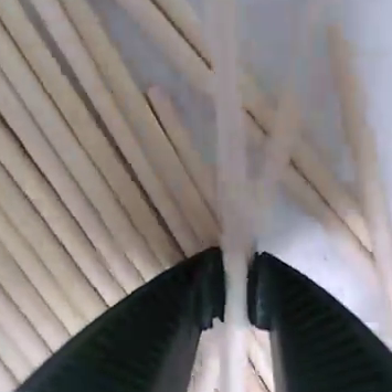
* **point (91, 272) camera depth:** 5.2 inches
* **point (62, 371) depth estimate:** 3.5 inches
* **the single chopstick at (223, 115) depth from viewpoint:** 4.7 inches
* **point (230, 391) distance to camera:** 5.5 inches
